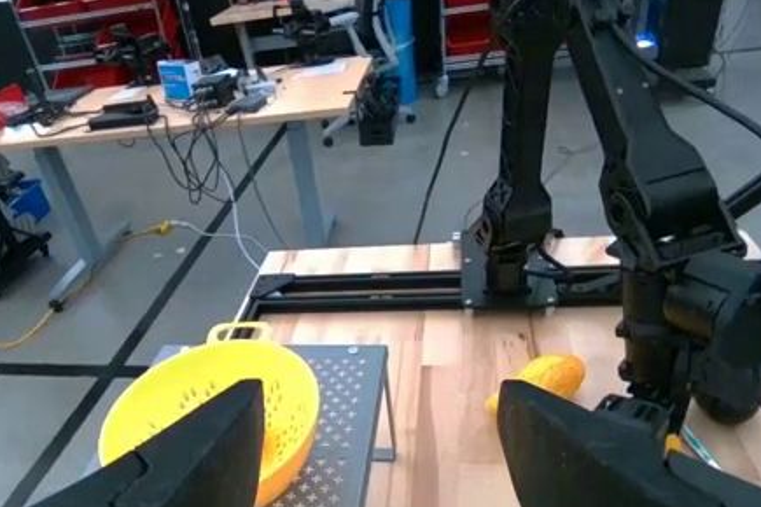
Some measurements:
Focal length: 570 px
Question: How far do the fingertips need to slide left or right to match up with the yellow colander at (x=186, y=378)?
Answer: The arm's lateral step to align the jaws with the yellow colander at (x=186, y=378) is 12.7 cm to the left.

Question: I need the approach-axis distance from the fingertips to the yellow colander at (x=186, y=378).
Answer: The approach depth from the fingertips to the yellow colander at (x=186, y=378) is about 30.3 cm.

